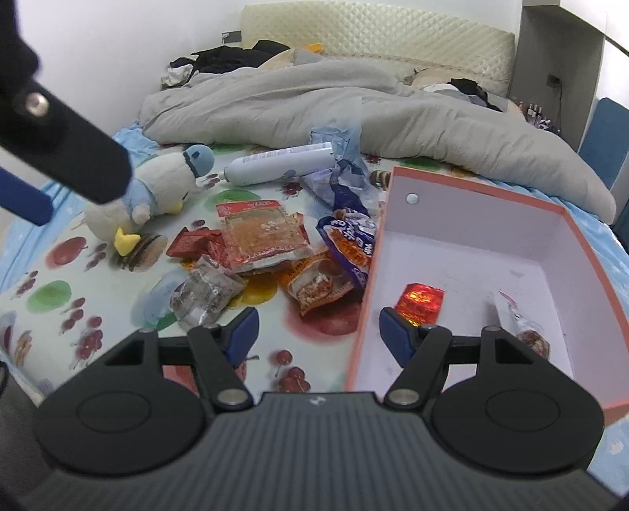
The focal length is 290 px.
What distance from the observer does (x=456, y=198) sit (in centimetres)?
40.5

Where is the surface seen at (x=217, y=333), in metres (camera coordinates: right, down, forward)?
(-0.036, 0.032, 0.096)

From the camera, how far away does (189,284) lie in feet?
1.100

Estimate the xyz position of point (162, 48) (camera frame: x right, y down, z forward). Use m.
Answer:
(-1.067, -1.321, 1.433)

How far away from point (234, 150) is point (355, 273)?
52.4 centimetres

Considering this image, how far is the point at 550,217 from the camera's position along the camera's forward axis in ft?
1.189

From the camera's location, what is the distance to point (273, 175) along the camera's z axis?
554 mm

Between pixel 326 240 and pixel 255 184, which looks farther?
pixel 255 184

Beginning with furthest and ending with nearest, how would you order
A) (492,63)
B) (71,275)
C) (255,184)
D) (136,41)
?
(492,63) → (136,41) → (255,184) → (71,275)

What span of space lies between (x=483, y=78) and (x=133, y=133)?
1944mm

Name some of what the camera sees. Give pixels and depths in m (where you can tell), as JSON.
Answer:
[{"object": "plush duck", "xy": [157, 185], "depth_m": 0.427}, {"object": "clear silvery packet", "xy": [205, 293]}, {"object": "white spray can", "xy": [279, 163], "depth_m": 0.541}, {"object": "red-topped orange packet", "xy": [263, 232], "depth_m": 0.396}, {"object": "orange box", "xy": [374, 275]}, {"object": "shiny red packet", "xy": [419, 305], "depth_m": 0.344}]

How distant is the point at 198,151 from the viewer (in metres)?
0.483

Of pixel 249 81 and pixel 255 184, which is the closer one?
pixel 255 184

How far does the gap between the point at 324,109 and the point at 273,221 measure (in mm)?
395

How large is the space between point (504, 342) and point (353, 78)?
2.935 ft

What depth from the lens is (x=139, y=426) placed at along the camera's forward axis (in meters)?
0.041

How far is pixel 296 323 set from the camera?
339mm

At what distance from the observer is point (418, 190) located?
1.372 feet
